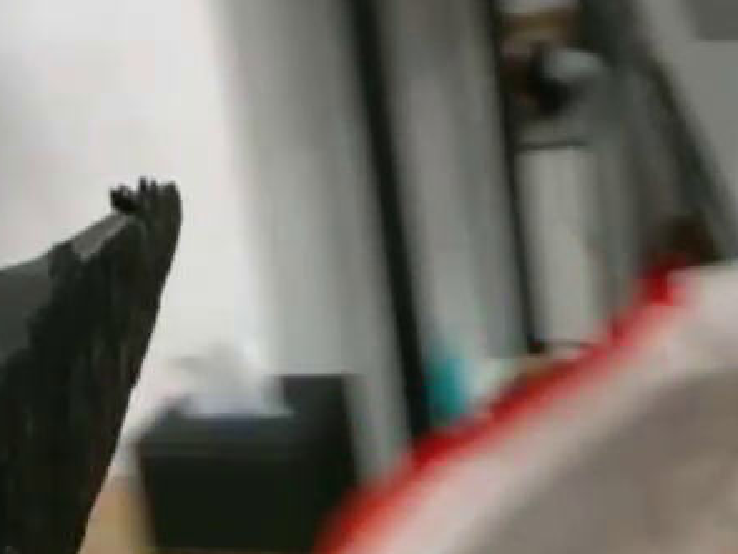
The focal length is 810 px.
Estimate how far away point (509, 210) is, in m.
1.46
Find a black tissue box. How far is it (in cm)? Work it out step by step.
Location: (245, 489)
Edges: (144, 486), (354, 463)
Span in pixels = √((354 − 144)² + (486 − 463)²) = 211 px
Actual span ≈ 20.2 cm
Distance from the camera = focal length × actual span / span in pixels = 810 × 20.2 / 211 = 77.5 cm
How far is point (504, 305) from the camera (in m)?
1.46
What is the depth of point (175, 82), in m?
0.83
